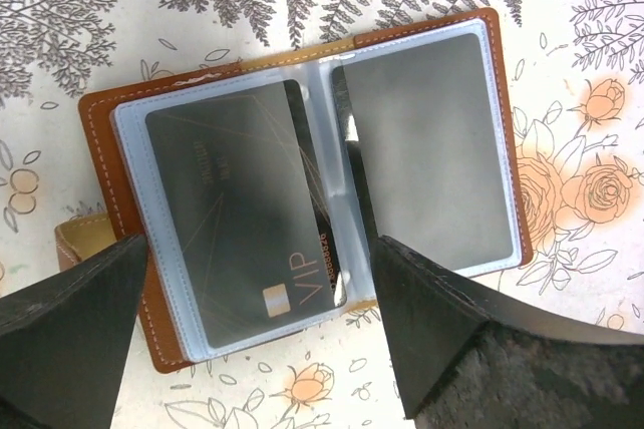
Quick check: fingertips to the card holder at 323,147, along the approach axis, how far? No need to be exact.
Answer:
About 3cm.
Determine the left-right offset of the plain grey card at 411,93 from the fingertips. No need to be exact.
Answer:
It's 5cm to the right.
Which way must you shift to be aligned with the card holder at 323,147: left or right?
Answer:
Right, I think.
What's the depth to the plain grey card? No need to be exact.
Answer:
The camera is 15cm from the plain grey card.
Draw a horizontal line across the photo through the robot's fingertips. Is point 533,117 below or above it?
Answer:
In the photo, point 533,117 is above the robot's fingertips.
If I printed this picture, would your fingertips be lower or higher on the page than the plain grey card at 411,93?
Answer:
In the picture, the fingertips appear lower than the plain grey card at 411,93.
